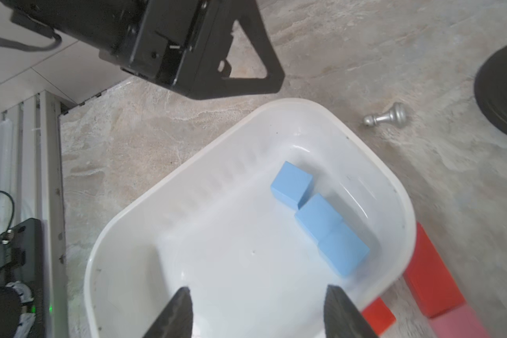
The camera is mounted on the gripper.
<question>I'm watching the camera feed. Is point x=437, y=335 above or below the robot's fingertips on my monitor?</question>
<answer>In the photo, point x=437, y=335 is below the robot's fingertips.</answer>
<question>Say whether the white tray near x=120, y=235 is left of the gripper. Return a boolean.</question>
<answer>true</answer>
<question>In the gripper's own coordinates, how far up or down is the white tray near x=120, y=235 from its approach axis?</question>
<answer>The gripper should go 8.7 cm down.</answer>
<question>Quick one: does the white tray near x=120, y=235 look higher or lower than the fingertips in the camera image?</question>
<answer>The white tray near x=120, y=235 is higher in the camera image.</answer>
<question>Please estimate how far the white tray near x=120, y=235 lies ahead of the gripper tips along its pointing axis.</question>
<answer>Still 11.9 cm.</answer>
